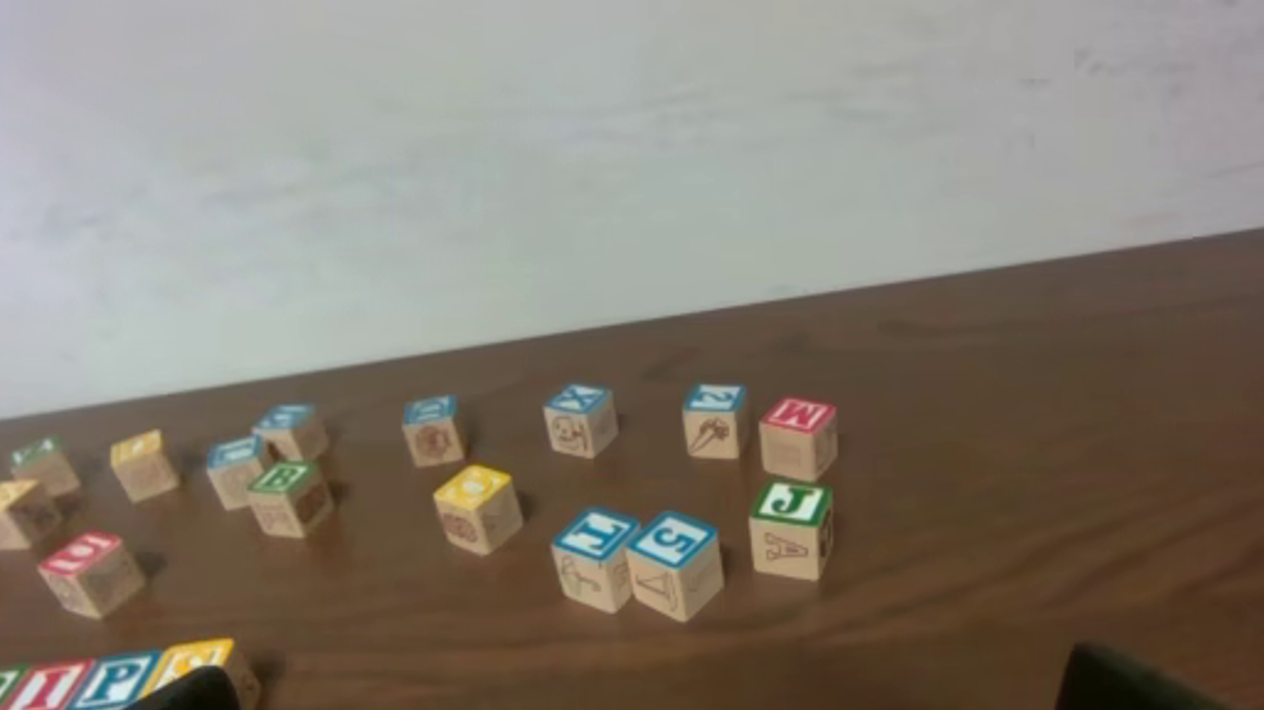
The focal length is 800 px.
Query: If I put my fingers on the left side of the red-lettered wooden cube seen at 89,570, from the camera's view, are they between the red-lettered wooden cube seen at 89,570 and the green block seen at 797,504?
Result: no
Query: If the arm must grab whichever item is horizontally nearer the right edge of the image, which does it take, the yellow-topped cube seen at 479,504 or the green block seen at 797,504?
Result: the green block
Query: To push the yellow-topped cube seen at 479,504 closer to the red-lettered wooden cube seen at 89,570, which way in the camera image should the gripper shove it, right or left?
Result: left
